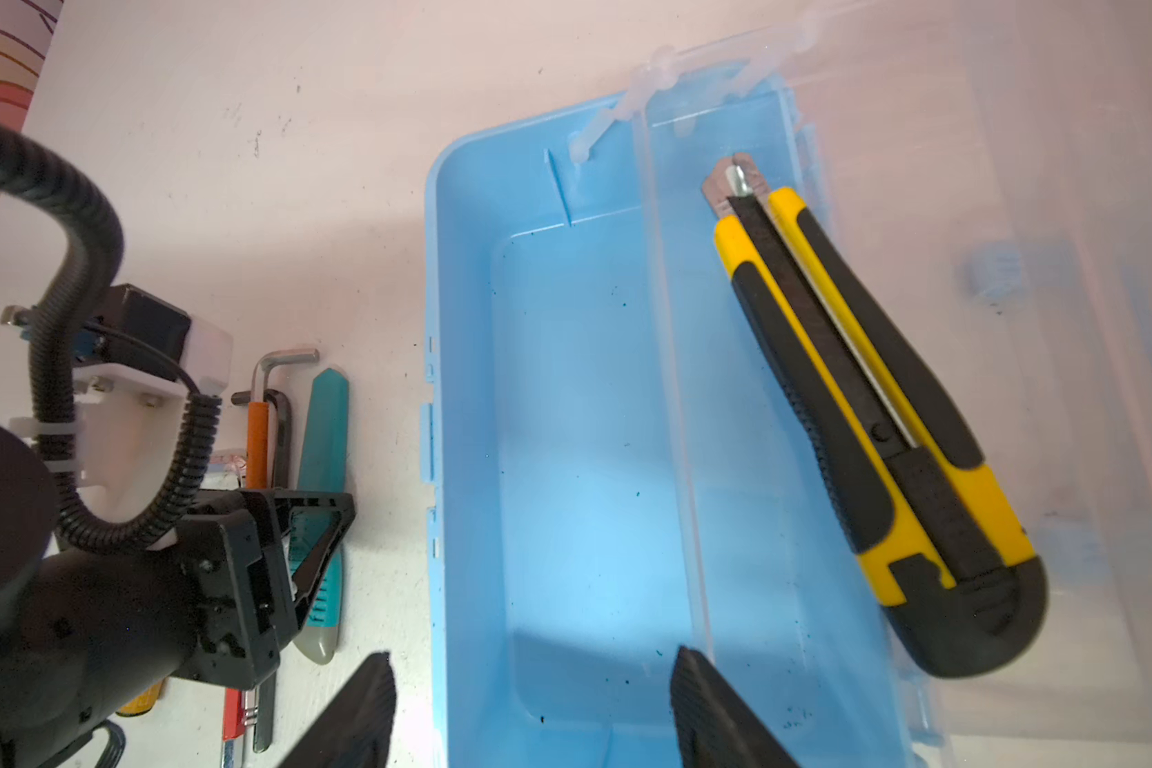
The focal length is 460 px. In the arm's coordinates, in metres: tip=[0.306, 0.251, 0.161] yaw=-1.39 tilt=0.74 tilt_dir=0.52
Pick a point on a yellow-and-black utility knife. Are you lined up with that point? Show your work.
Yellow-and-black utility knife: at (945, 554)
Spot straight below the gripper: (606, 587)
Offset right in the picture ≈ 0.101 m
Offset up in the picture ≈ 0.021 m
Picture right, in the arm's axes = (cos(yaw), sin(yaw)) = (cos(-1.39), sin(-1.39)) = (0.180, -0.984)
Picture up, in the arm's axes = (-sin(yaw), cos(yaw)) = (0.984, 0.180)
Move = offset right * picture right + offset up * picture up = 0.101 * (0.180, -0.984) + 0.021 * (0.984, 0.180) = (0.039, -0.096) m
New position = tip + move = (0.306, 0.251) + (0.039, -0.096) = (0.345, 0.155) m
Distance to move = sqrt(0.039^2 + (-0.096)^2) = 0.104 m
Lined up (within 0.02 m)? 0.104 >= 0.02, so no
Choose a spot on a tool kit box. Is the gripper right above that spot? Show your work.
Tool kit box: at (1000, 168)
Spot straight below the gripper: (606, 587)
Offset right in the picture ≈ 0.192 m
Offset up in the picture ≈ 0.180 m
Picture right, in the arm's axes = (cos(yaw), sin(yaw)) = (cos(-1.39), sin(-1.39)) = (0.180, -0.984)
Picture up, in the arm's axes = (-sin(yaw), cos(yaw)) = (0.984, 0.180)
Move = offset right * picture right + offset up * picture up = 0.192 * (0.180, -0.984) + 0.180 * (0.984, 0.180) = (0.212, -0.157) m
New position = tip + move = (0.306, 0.251) + (0.212, -0.157) = (0.518, 0.094) m
Distance to move = sqrt(0.212^2 + (-0.157)^2) = 0.264 m
Lined up (within 0.02 m)? 0.264 >= 0.02, so no
